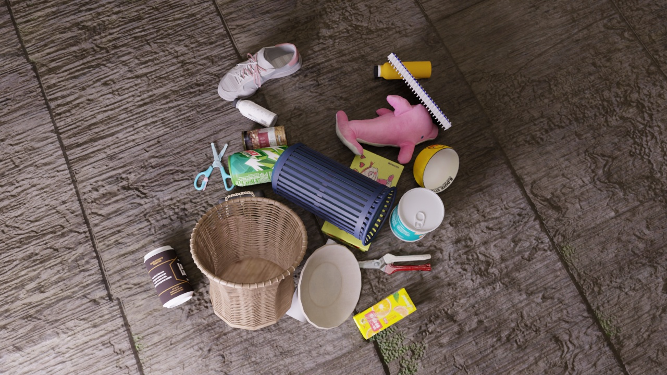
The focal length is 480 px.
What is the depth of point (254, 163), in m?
1.108
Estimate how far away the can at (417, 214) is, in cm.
109.6
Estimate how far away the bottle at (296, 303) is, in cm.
110.5
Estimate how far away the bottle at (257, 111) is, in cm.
120.6
